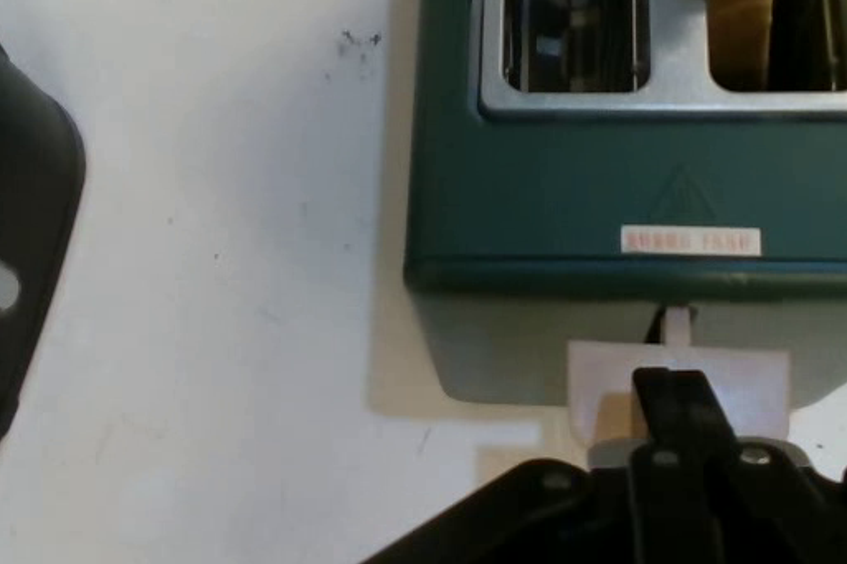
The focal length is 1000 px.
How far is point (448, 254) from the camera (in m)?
0.226
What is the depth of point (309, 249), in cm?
39.6
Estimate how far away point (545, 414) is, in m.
0.372
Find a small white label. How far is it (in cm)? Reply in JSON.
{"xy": [674, 241], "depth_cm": 22.1}
